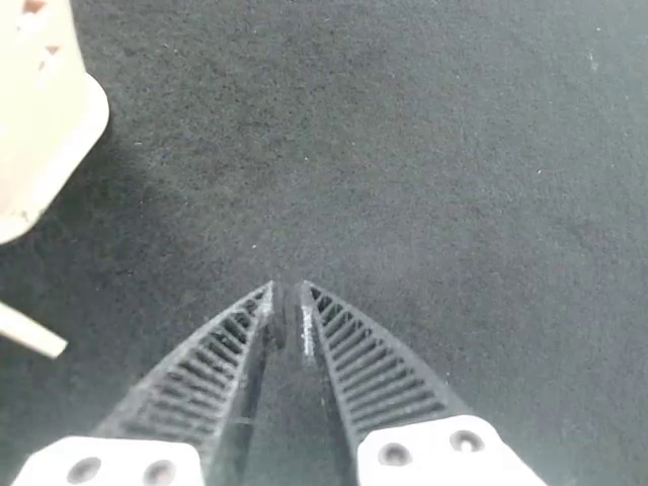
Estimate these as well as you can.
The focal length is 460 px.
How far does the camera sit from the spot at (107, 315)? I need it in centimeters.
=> Roughly 15 cm from the viewpoint.
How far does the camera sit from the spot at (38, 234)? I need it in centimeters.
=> Roughly 15 cm from the viewpoint.
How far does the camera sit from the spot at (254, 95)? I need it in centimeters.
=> Roughly 19 cm from the viewpoint.
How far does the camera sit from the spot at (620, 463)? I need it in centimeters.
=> Roughly 19 cm from the viewpoint.
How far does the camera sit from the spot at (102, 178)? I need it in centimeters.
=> Roughly 16 cm from the viewpoint.
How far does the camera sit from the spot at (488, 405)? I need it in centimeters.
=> Roughly 18 cm from the viewpoint.
